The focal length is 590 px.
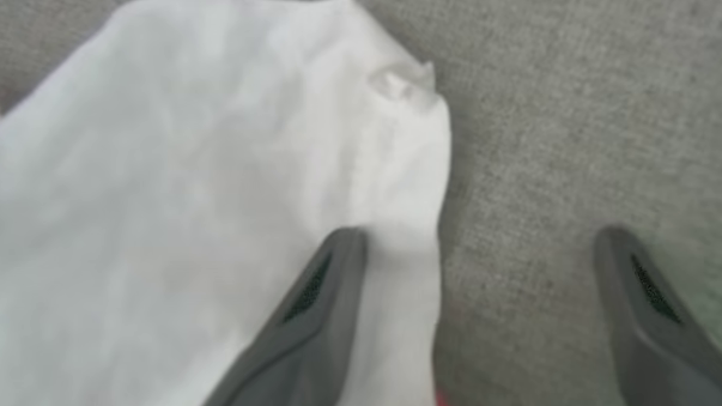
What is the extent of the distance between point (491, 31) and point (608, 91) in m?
0.023

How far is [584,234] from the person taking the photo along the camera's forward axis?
0.298 feet

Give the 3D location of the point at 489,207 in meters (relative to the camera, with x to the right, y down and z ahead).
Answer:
(0.022, 0.001, 0.098)

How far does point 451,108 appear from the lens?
10.2 cm

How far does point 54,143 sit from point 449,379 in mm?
75

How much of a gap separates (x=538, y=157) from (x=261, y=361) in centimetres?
5.3

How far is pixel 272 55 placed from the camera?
10.8cm

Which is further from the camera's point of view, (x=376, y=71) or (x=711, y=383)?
(x=376, y=71)

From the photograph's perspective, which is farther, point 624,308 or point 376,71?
point 376,71

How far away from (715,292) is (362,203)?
0.195ft

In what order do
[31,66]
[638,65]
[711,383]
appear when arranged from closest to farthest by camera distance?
[711,383] < [638,65] < [31,66]

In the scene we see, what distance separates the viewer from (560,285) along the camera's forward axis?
92mm

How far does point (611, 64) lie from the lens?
9.2 cm

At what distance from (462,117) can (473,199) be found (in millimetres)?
14

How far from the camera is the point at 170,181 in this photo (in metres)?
0.103

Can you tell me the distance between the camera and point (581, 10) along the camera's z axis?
95mm

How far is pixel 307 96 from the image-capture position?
105 millimetres

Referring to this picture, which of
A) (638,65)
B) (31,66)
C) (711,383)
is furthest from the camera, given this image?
(31,66)

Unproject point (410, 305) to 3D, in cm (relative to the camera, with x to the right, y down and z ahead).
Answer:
(0.8, 1.7, 9.7)

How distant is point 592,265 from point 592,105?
2.6cm

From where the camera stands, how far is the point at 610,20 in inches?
3.64

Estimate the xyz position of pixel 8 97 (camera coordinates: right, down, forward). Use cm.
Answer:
(-7.8, -2.4, 14.5)

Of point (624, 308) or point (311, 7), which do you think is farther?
point (311, 7)
